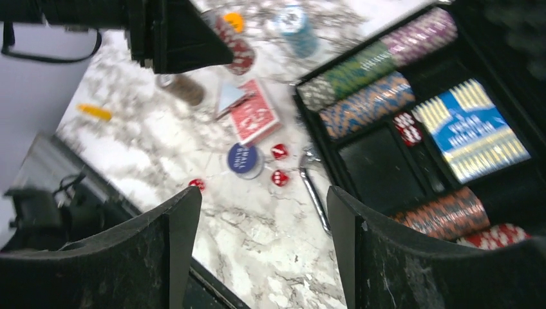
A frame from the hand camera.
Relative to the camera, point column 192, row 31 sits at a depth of 25.0 cm.
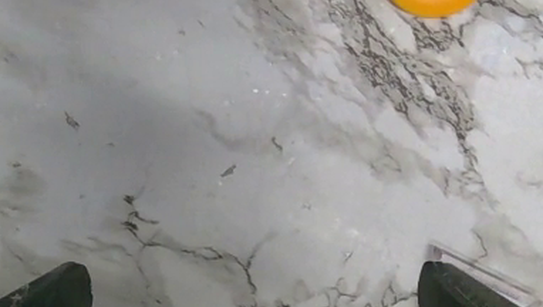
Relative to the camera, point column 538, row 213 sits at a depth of 27.1 cm.
